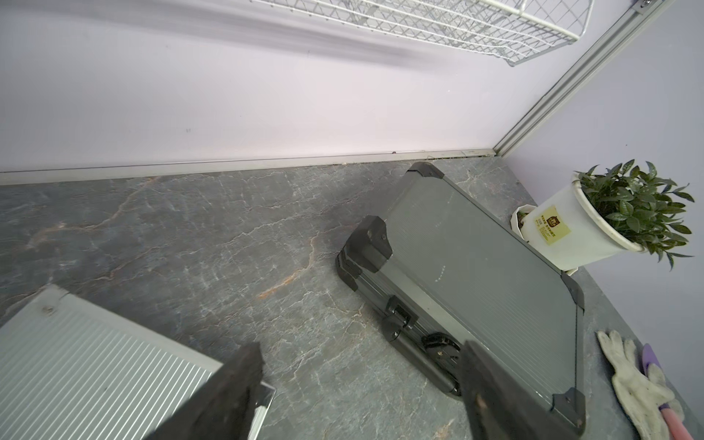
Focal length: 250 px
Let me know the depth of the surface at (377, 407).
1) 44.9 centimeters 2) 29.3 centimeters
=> 2)
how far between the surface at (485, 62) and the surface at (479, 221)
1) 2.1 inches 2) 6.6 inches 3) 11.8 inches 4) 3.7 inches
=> 3)
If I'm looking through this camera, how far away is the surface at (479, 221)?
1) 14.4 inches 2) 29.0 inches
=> 1)
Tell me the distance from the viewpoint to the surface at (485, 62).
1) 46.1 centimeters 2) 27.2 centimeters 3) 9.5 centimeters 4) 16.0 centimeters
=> 1)
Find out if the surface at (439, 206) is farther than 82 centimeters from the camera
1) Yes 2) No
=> 2)
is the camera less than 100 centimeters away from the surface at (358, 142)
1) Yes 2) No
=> 1)
